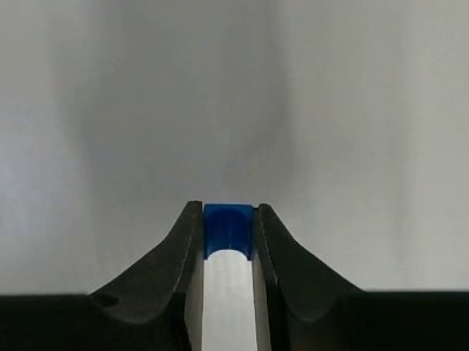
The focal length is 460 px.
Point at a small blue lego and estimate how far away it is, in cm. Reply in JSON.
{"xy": [228, 227], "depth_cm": 14.2}
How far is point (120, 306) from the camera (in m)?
0.071
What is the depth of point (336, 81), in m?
0.172
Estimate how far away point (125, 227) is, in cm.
17.7
